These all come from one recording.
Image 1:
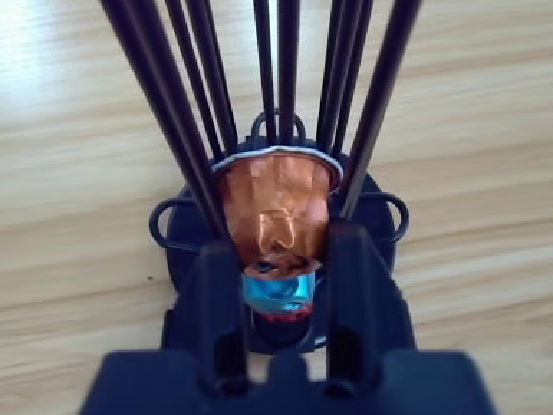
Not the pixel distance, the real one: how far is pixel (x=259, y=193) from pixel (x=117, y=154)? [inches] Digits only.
6.0
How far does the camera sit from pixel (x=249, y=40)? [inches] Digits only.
10.4
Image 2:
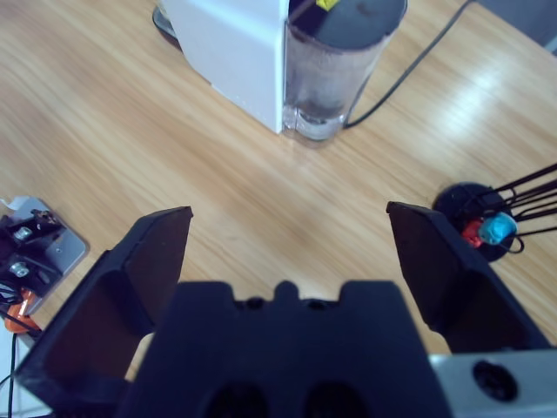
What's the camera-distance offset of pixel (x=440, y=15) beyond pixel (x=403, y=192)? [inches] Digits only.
2.6
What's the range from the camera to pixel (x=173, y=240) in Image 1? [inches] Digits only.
8.0
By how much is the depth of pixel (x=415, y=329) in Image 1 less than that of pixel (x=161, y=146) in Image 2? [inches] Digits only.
6.3
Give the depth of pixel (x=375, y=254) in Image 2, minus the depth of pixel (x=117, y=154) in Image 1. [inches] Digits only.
3.9
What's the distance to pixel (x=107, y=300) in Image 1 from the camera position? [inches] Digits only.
7.9
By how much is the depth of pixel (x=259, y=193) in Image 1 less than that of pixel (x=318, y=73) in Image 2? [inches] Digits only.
4.8
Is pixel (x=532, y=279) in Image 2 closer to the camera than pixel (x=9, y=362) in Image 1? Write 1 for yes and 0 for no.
0
